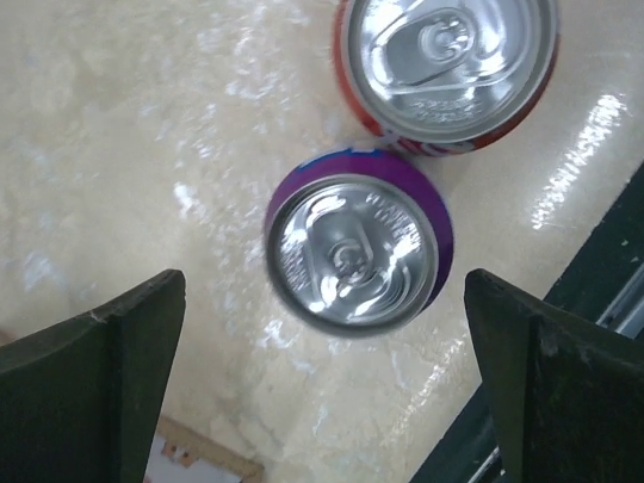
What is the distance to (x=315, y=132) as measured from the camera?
0.816ft

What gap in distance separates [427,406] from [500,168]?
0.148 metres

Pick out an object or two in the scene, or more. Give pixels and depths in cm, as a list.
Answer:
- purple can (357, 252): 14.1 cm
- red can (452, 39): 11.6 cm

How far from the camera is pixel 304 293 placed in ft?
0.495

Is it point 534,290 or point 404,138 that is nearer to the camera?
point 404,138

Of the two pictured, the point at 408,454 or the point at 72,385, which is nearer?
the point at 72,385

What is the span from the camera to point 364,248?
0.457 feet

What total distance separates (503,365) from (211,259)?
0.662 feet

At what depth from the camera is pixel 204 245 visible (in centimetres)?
28.2

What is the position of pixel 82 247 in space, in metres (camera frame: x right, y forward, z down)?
(-0.153, 0.300, 0.004)

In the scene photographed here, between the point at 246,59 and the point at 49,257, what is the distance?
0.186m

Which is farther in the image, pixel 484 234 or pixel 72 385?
pixel 484 234

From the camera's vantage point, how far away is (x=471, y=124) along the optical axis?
4.87 inches

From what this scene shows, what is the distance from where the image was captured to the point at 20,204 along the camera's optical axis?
0.300 m

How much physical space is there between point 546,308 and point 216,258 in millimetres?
209

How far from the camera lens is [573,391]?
8.5cm

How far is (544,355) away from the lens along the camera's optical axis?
96mm

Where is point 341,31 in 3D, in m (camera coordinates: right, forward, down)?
(0.005, 0.125, -0.057)
